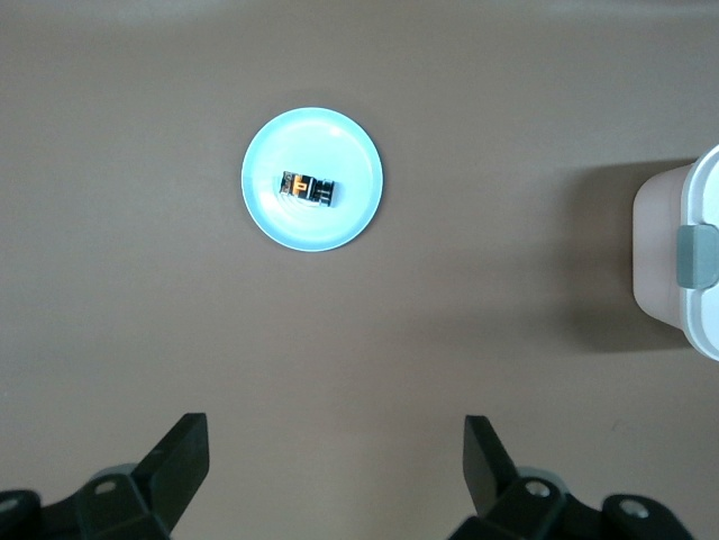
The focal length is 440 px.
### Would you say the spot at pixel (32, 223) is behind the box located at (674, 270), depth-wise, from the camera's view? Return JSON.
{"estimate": true}

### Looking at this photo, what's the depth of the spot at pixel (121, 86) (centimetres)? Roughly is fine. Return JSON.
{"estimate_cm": 58}

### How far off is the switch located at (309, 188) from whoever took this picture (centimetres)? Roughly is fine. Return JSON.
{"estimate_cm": 55}

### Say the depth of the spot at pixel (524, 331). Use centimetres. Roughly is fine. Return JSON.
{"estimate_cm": 60}

